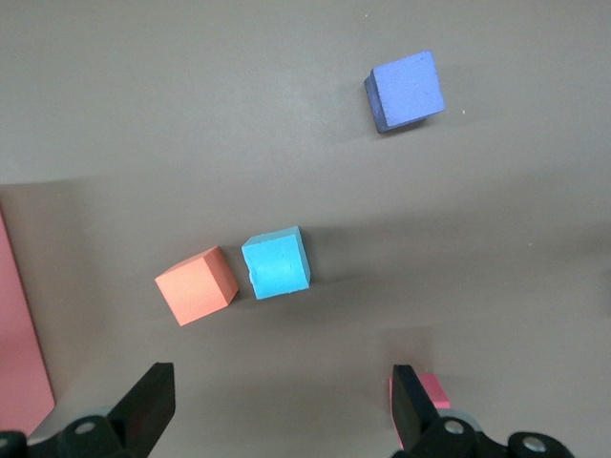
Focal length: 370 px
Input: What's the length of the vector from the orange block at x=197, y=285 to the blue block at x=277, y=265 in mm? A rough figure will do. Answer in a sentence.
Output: The direct distance between the orange block at x=197, y=285 and the blue block at x=277, y=265 works out to 89 mm.
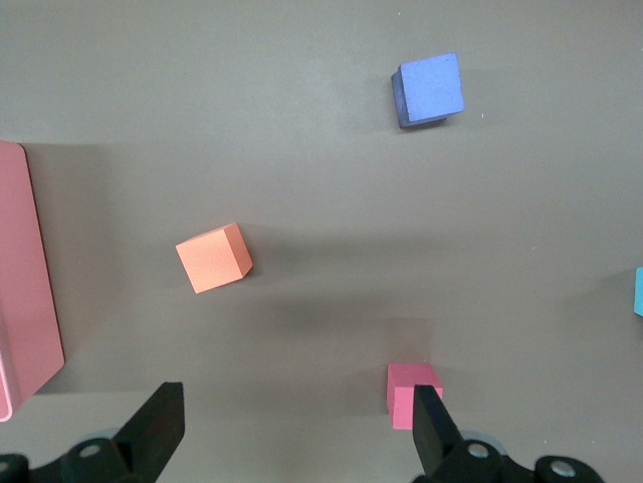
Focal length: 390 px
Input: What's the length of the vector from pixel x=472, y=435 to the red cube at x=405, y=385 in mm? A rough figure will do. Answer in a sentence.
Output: The direct distance between pixel x=472, y=435 and the red cube at x=405, y=385 works out to 147 mm.
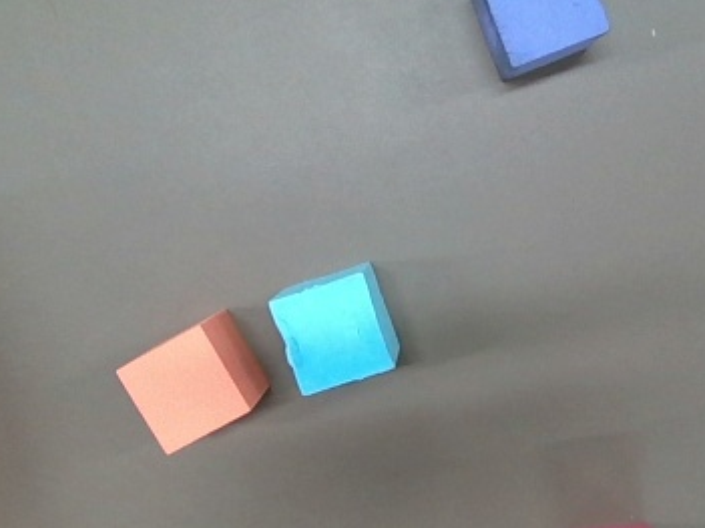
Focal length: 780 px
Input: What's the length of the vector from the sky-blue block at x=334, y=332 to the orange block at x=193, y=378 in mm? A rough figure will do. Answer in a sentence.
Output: The direct distance between the sky-blue block at x=334, y=332 and the orange block at x=193, y=378 works out to 89 mm.
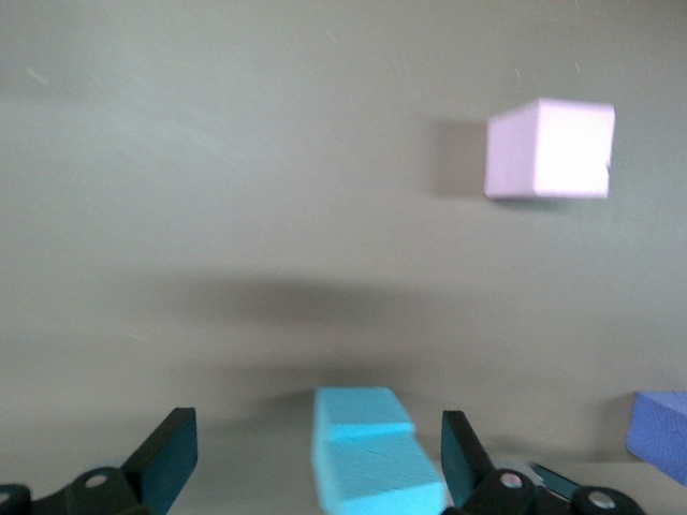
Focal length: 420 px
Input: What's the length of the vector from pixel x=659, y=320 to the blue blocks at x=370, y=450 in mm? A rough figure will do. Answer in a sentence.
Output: The direct distance between pixel x=659, y=320 and the blue blocks at x=370, y=450 works out to 317 mm.
